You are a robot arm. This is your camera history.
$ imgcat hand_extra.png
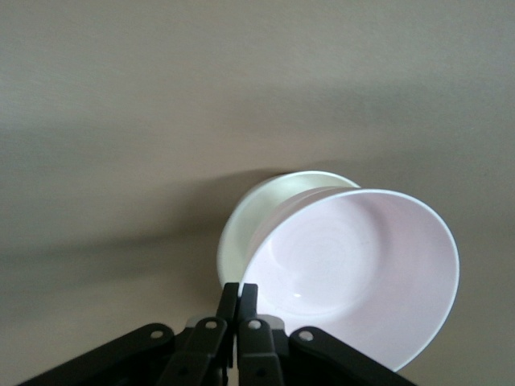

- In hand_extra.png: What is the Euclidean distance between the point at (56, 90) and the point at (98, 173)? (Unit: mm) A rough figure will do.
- 56 mm
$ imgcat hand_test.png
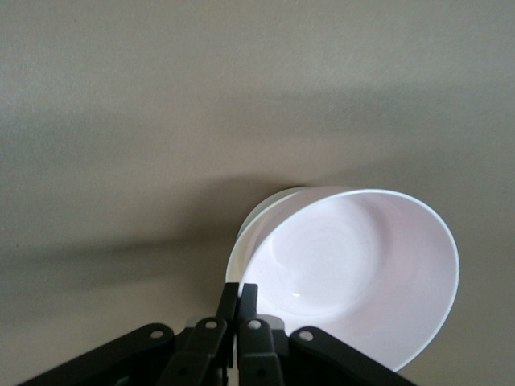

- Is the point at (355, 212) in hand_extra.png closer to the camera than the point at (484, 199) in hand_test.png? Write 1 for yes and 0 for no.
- 1
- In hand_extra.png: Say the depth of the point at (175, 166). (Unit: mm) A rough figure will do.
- 221 mm
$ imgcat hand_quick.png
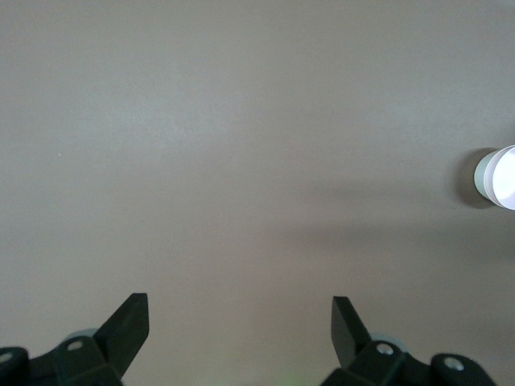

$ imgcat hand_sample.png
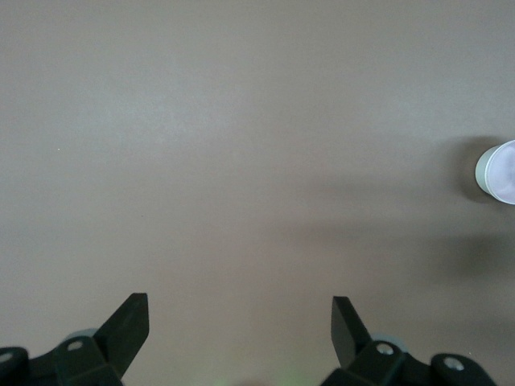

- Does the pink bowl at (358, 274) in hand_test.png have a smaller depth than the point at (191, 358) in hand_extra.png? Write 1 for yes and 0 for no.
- 0
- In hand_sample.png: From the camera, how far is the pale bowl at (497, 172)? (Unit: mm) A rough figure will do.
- 556 mm
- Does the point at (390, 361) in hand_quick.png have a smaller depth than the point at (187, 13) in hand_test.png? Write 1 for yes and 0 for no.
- 1
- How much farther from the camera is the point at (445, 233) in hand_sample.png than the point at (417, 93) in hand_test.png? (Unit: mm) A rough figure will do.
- 403 mm
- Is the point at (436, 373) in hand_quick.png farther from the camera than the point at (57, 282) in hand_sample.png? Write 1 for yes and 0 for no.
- 0
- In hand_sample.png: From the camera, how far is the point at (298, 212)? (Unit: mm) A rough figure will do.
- 624 mm
